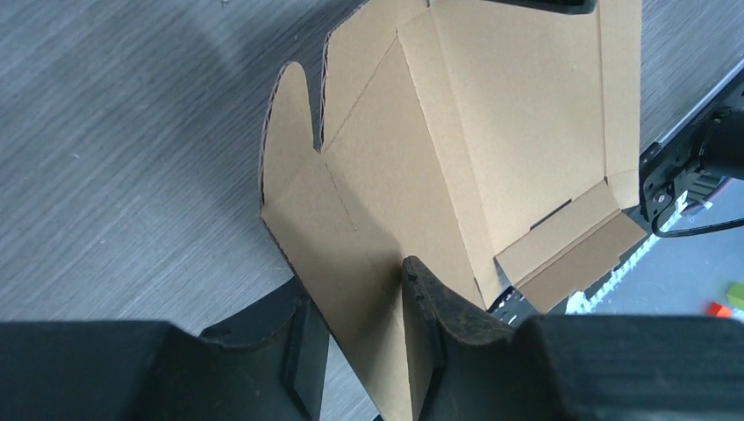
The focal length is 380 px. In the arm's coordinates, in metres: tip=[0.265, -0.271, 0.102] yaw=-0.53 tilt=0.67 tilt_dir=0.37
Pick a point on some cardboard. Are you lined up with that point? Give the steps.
Cardboard: at (479, 131)
Where the gripper would land if it went straight down: (365, 258)
Gap right in the image ≈ 0.122 m
Gap up in the image ≈ 0.031 m
Image right, in the arm's axes = (cos(yaw), sin(yaw)) = (cos(-0.53), sin(-0.53)) = (0.863, -0.506)
Image up, in the arm's axes = (-sin(yaw), cos(yaw)) = (0.506, 0.863)
Move = gap right × image right + gap up × image up = 0.122 × (0.863, -0.506) + 0.031 × (0.506, 0.863) = (0.121, -0.035) m
New position = tip + move = (0.265, -0.271) + (0.121, -0.035) = (0.386, -0.306) m
Distance to move = √(0.121² + (-0.035)²) = 0.126 m
Lined up (within 0.02 m)? 0.126 ≥ 0.02, so no
